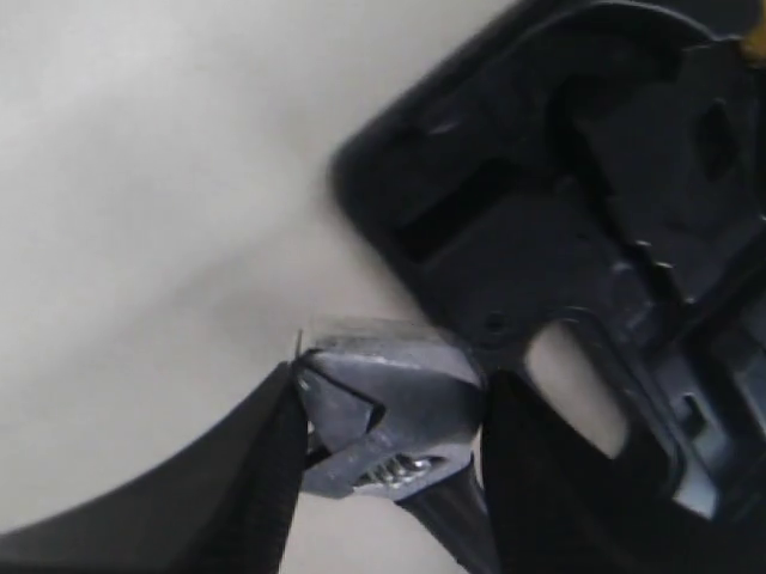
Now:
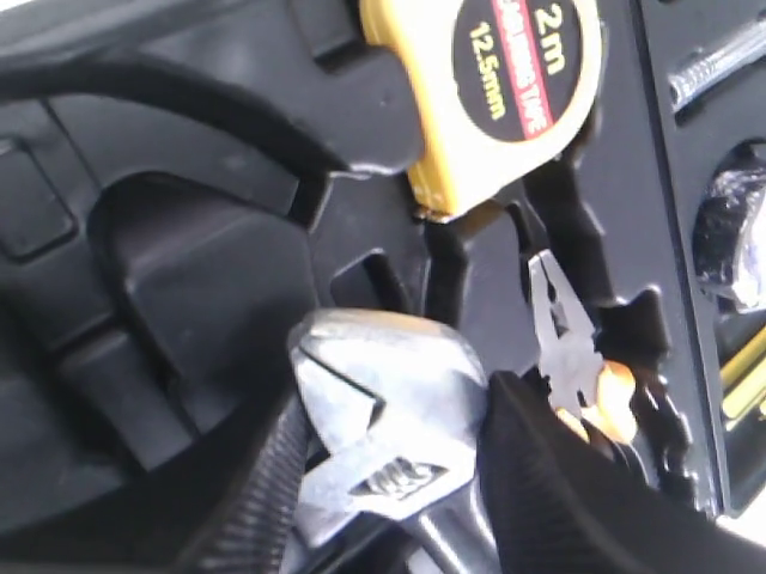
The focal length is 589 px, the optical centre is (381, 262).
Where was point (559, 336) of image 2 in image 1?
out of view
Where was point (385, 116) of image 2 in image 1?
out of view
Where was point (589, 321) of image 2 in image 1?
out of view
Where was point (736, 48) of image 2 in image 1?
out of view
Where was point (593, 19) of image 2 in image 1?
out of view
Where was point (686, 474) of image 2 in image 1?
out of view
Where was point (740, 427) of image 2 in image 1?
out of view
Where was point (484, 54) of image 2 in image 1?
out of view
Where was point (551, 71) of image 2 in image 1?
out of view
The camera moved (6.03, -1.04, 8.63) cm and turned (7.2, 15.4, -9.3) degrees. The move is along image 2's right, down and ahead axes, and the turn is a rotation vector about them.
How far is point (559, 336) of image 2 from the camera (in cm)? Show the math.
Match in image 1: out of view, so can't triangulate
Estimated depth: about 17.7 cm
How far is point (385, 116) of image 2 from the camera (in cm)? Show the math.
Match in image 1: out of view, so can't triangulate
Estimated depth: about 12.2 cm
